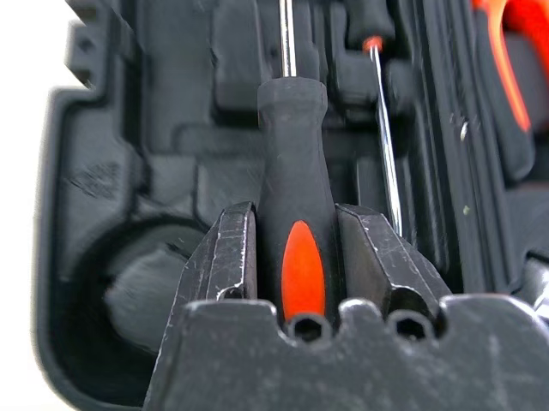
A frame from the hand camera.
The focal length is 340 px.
Pixel 53,241 has a depth from the camera of 4.1 inches.
The range from the camera to pixel 49,188 is 4.2 inches.
Of the pair pixel 145,294 and pixel 169,22, the one farther out is pixel 169,22.
The z-distance from the camera to pixel 374,65 is 5.5 inches.
Comparing pixel 336,64 and pixel 63,253, the more distant object is pixel 336,64.
